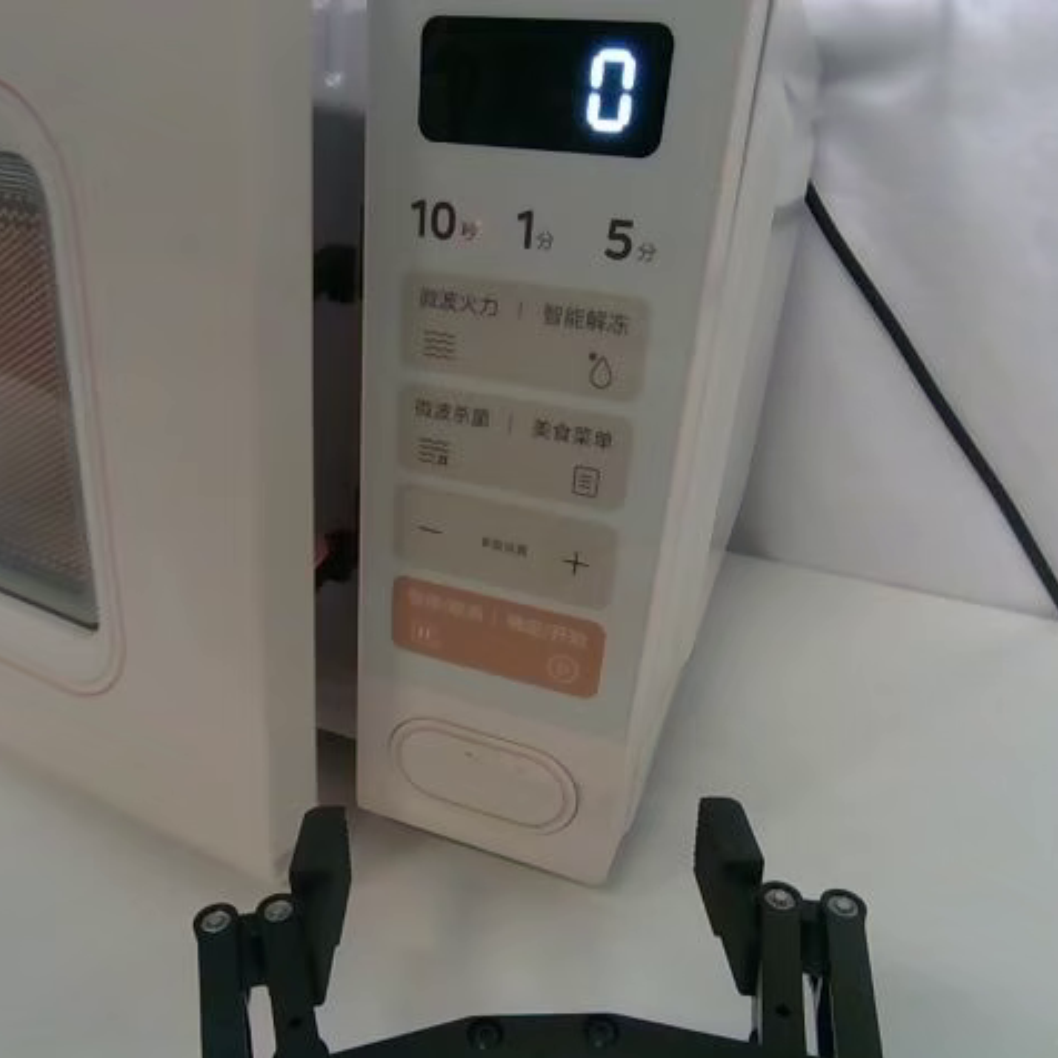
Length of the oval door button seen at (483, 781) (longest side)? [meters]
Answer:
0.056 m.
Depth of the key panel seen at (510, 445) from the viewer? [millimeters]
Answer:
209 mm.
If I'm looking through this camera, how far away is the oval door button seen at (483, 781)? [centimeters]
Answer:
25.2 cm.
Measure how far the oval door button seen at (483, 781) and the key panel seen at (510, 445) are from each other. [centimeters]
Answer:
10.2 cm.
